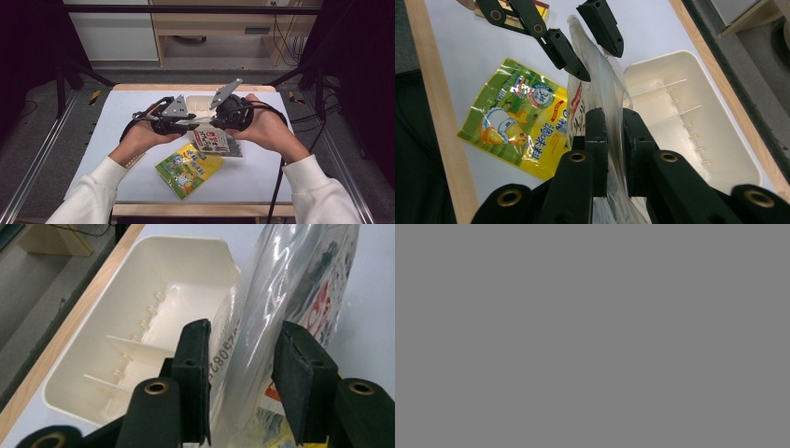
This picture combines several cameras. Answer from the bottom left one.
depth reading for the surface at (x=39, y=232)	1.59m
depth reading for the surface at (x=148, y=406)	0.06m
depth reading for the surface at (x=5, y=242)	1.26m
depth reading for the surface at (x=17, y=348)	1.40m
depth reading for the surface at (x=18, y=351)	1.38m
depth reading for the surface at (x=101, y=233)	1.69m
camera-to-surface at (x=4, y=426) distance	0.41m
